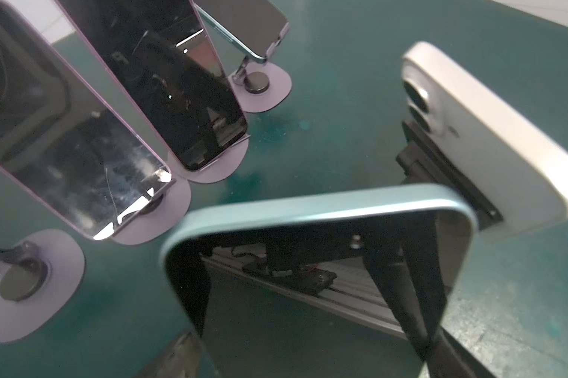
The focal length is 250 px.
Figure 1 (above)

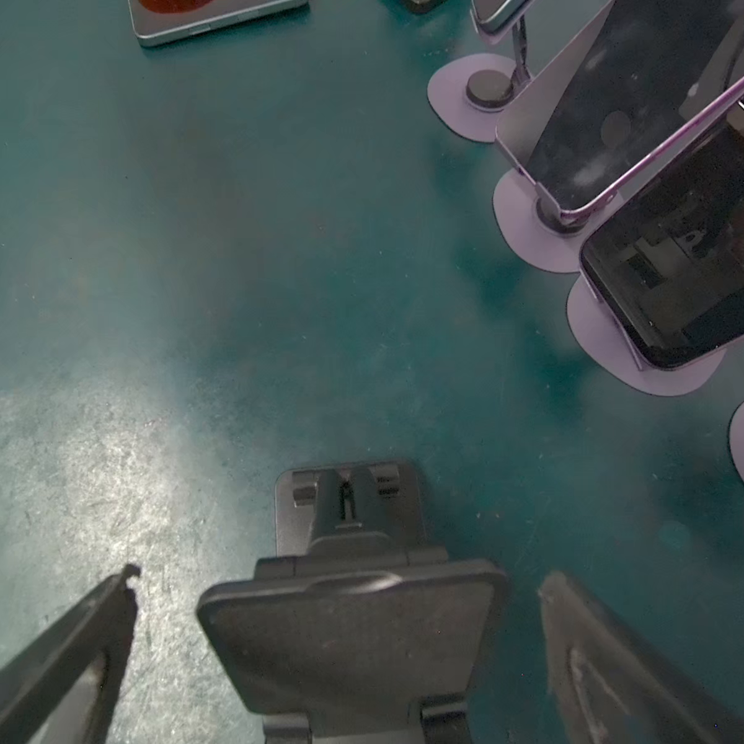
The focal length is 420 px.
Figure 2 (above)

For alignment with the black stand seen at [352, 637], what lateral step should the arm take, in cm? right: 0.4
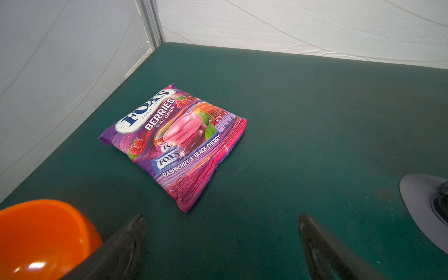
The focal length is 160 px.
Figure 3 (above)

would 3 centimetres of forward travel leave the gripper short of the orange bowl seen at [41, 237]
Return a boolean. false
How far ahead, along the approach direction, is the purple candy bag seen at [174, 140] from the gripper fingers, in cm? 10.5
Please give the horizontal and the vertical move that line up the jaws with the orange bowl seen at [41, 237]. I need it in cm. left: 13.6 and down: 3.2
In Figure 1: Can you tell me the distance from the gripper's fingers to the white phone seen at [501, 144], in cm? 8.8
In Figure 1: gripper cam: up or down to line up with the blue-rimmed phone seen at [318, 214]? up
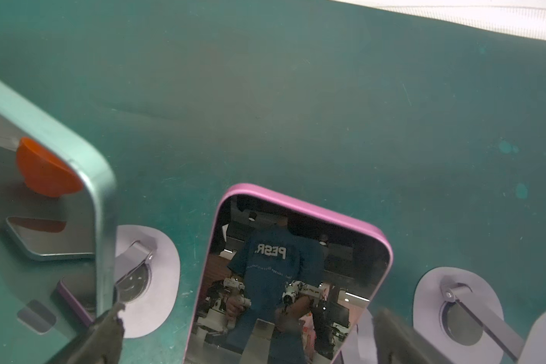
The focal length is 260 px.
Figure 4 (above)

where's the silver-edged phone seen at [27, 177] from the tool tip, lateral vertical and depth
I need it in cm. left: 6.4, up: 5.3 and forward: 0.7
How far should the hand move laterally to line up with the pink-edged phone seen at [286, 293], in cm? right: 1.7
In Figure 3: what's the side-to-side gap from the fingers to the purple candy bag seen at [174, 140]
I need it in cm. left: 5.3
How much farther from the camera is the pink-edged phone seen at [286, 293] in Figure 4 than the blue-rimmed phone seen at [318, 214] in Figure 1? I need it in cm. 5.8
